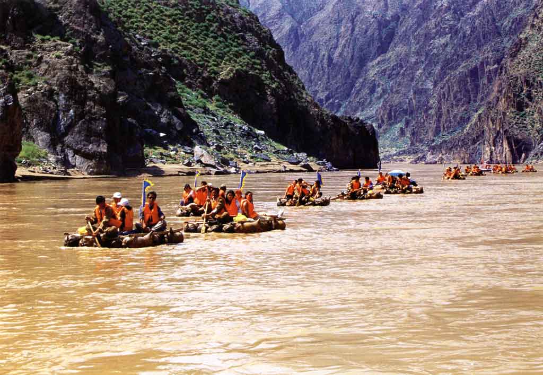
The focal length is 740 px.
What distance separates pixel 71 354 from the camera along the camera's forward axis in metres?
9.34

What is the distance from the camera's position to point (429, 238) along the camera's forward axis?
21016 millimetres

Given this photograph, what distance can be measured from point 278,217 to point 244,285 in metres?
10.3

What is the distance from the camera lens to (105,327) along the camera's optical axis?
34.8ft

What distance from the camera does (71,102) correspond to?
70188 millimetres

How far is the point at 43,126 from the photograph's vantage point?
68.0 meters

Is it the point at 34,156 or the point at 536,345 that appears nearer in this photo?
the point at 536,345

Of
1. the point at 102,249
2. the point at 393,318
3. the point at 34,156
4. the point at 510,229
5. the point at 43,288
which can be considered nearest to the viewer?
the point at 393,318

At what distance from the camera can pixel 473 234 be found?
72.0 ft

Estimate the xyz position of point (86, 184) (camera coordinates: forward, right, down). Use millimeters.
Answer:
(53250, -13318, -191)

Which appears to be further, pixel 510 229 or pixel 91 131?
pixel 91 131

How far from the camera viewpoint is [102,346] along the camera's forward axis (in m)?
9.68

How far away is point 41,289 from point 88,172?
56.0 metres

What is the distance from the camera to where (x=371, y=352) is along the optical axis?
30.2 ft

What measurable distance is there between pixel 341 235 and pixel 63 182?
132 ft

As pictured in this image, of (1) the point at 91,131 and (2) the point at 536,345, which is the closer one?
(2) the point at 536,345

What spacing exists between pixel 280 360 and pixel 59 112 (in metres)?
64.1

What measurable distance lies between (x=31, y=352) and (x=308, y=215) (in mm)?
21071

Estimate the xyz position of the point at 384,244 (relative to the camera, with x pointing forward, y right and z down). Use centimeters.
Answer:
(1980, 303, 152)

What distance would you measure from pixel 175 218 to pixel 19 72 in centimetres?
4892

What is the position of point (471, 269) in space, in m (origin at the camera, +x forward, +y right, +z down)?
(15.17, 4.10, 1.69)

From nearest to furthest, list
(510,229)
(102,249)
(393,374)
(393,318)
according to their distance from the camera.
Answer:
1. (393,374)
2. (393,318)
3. (102,249)
4. (510,229)

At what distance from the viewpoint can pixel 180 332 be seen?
10.3m
